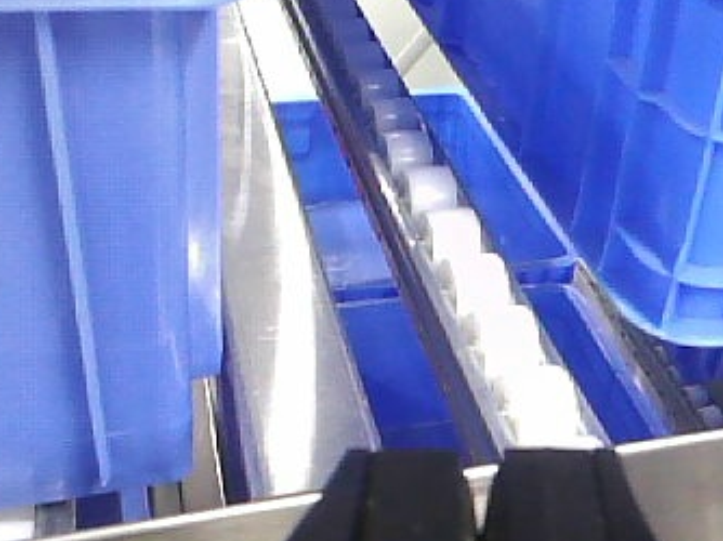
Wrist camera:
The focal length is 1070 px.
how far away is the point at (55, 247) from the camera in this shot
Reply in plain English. In this image, the depth of the point at (55, 247) is roughly 0.261 metres.
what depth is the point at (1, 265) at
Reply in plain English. The camera sees the point at (1, 265) at a depth of 0.261 metres.
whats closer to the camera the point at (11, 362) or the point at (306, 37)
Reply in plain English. Of the point at (11, 362) and the point at (306, 37), the lower depth value goes to the point at (11, 362).
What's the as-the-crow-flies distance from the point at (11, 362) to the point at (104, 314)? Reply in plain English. The straight-line distance between the point at (11, 362) and the point at (104, 314) is 0.026 metres.
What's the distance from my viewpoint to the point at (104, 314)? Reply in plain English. The camera sees the point at (104, 314) at a depth of 0.274 metres.
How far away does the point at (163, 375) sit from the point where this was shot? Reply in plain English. Looking through the camera, the point at (163, 375) is about 0.292 metres away.
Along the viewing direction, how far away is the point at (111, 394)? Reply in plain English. The depth at the point at (111, 394) is 0.290 metres.
